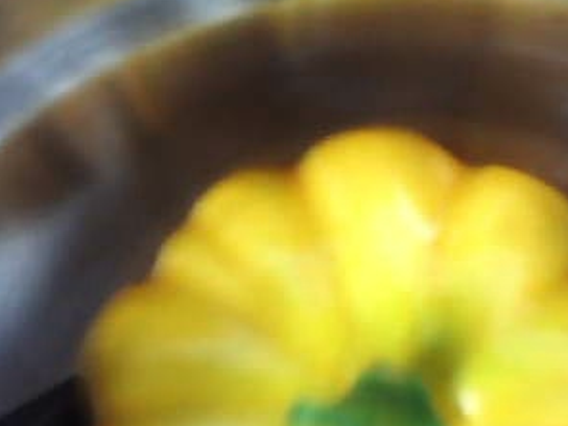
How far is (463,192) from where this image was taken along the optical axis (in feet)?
0.33

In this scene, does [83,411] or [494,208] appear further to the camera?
[83,411]

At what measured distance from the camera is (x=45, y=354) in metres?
0.13

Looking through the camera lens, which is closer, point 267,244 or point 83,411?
point 267,244

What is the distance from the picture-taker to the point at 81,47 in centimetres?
9.7

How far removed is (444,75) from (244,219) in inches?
1.23

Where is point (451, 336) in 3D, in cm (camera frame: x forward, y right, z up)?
(9.2, 1.8, -1.3)

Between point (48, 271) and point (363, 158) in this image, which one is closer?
point (363, 158)

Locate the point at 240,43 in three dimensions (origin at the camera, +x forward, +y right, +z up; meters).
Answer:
(0.102, -0.005, 0.020)

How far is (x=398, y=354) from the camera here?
9.2cm

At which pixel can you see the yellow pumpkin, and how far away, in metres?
(380,402), 0.090 metres

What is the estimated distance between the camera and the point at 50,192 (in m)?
0.11

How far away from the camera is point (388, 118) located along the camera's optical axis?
4.50 inches

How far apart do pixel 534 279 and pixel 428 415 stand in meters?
0.02

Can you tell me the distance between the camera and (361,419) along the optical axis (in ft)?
0.29

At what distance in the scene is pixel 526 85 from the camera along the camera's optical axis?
106 millimetres

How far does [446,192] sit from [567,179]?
0.090 feet
